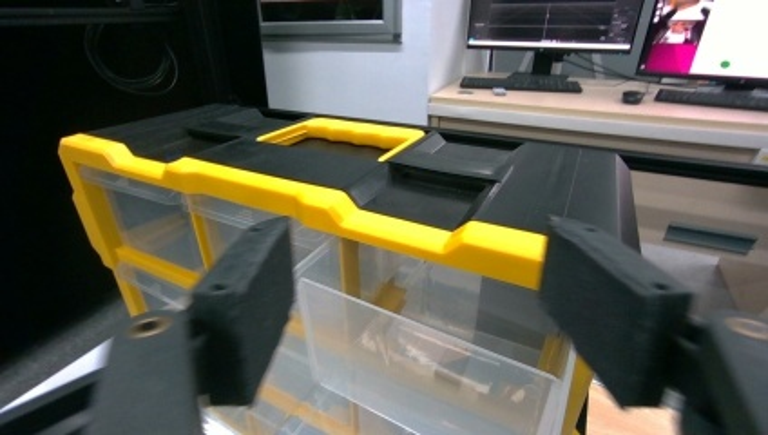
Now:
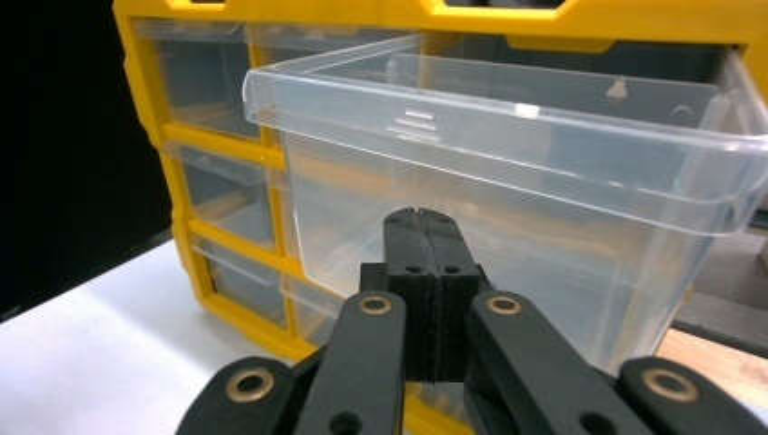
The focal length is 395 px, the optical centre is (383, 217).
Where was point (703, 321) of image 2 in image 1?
hidden
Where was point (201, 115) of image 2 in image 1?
[151, 246]
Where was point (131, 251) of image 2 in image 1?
[101, 299]
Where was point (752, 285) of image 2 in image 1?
[711, 297]
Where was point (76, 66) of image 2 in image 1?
[36, 120]
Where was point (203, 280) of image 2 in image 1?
hidden
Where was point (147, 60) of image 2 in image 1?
[95, 197]
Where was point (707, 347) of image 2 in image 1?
[648, 410]
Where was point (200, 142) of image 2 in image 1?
[151, 270]
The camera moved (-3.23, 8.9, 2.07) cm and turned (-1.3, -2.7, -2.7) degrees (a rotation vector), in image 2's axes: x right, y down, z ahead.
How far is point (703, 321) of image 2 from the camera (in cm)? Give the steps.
Same point in image 1: hidden, so can't triangulate
Depth by eye ≈ 128.5 cm
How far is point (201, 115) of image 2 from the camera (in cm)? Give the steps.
Same point in image 1: (151, 246)
Lens distortion: small
With the camera's turn undone = (151, 246) rotated by (1.3, 2.7, 2.7) degrees = (175, 226)
Disparity in y = 226 − 115 = 111 px
Pixels from centre = 226 − 217 = 9 px
Depth = (focal length × move down − pixels from centre × move ahead) ÷ disparity = (395 × 8.9 − 9 × 2.07) ÷ 111 = (3515.5 − 18.63) ÷ 111 = 3496.87 ÷ 111 = 31.5 cm
